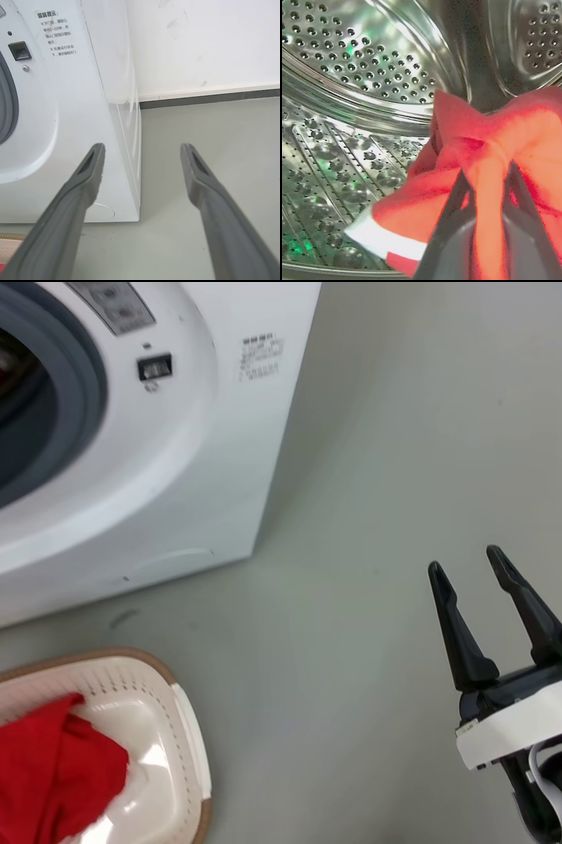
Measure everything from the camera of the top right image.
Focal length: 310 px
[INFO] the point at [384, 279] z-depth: 21 centimetres.
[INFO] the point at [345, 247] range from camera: 22 centimetres.
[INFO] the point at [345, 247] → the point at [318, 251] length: 2 centimetres.
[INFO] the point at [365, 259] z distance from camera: 22 centimetres.
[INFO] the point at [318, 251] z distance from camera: 21 centimetres.
